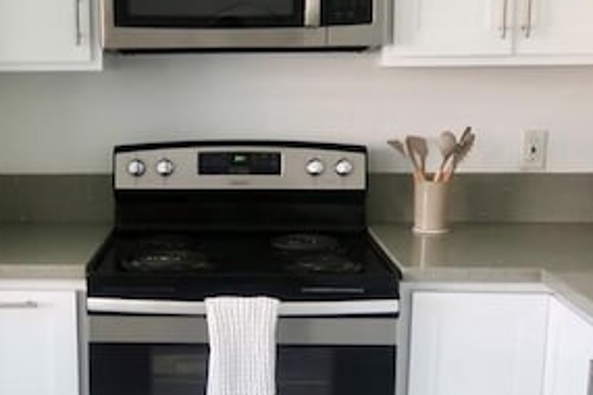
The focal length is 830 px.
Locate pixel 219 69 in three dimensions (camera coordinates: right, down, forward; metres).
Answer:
(-0.24, -0.39, 2.55)

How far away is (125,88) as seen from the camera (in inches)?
100

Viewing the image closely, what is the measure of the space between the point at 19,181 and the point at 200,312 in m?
0.92

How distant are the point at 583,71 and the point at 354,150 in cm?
75

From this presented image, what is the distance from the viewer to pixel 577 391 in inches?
75.6

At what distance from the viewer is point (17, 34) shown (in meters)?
2.20

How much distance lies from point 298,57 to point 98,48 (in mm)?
642

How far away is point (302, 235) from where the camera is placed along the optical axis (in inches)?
96.6

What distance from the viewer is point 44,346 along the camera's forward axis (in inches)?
78.8

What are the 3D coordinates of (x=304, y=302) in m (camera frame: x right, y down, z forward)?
(0.02, 0.25, 1.98)

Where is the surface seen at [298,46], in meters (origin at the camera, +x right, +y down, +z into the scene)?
(0.00, -0.40, 2.24)

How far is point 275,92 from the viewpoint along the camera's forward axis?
2585mm

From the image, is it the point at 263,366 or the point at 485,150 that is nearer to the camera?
the point at 263,366

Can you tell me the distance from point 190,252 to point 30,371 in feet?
1.70

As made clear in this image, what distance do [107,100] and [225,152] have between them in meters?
0.42

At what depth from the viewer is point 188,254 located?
219 cm

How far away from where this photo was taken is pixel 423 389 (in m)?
2.09

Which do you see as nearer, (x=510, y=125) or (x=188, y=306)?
(x=188, y=306)

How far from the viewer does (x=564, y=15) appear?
92.0 inches

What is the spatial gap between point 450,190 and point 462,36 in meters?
0.53
